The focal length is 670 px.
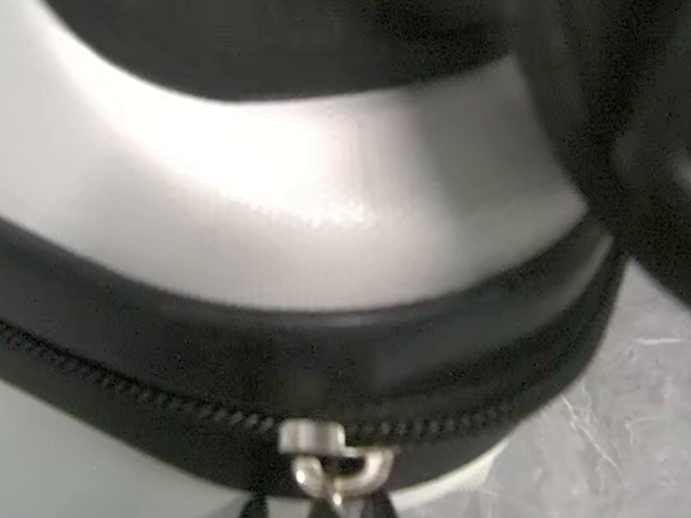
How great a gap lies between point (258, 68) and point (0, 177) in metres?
0.04

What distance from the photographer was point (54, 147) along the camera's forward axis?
0.08m

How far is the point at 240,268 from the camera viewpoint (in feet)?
0.25

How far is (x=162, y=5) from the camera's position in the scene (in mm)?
65

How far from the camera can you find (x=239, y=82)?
2.72 inches

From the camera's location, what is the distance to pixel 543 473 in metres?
0.24

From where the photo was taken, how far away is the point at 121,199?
0.251 ft

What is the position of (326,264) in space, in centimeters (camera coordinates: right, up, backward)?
(-0.2, 0.0, -7.5)

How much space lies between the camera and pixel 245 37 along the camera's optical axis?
6.6cm

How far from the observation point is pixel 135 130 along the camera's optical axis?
72 mm

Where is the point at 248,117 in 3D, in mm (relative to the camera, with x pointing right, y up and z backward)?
(-11, 15, -71)

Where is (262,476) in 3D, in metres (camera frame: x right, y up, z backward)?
(-0.011, -0.026, -0.092)

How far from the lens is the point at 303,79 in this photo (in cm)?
6.8
